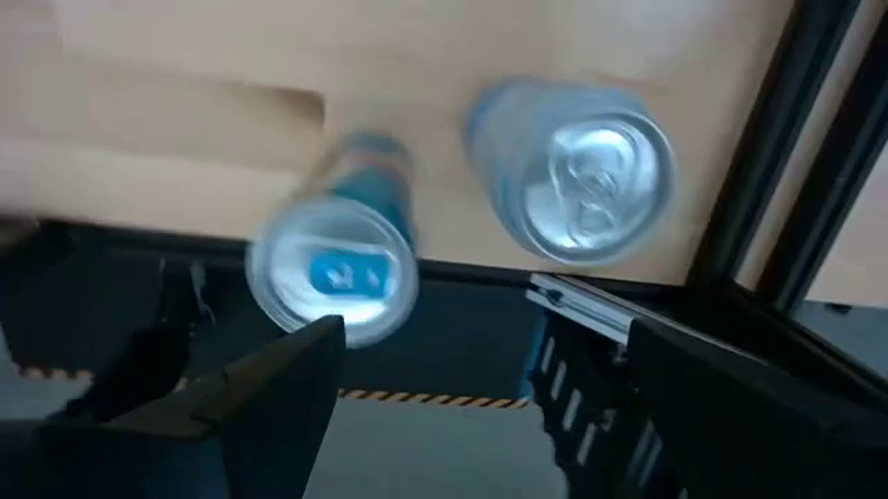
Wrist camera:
Operator: Is the silver-topped can seen at (591,172) closer to the image's right edge than to its left edge?
Robot: yes
Operator: To look directly at the silver-topped can seen at (591,172), should a person sharing the camera's viewpoint turn right or left?
Robot: right
